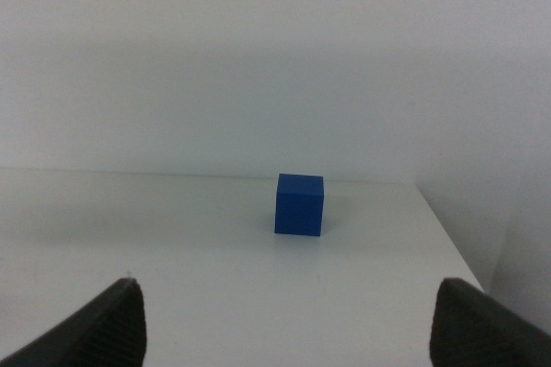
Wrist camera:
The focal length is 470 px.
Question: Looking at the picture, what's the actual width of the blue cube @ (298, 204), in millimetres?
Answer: 49 mm

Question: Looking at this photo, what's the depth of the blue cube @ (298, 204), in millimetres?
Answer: 498 mm

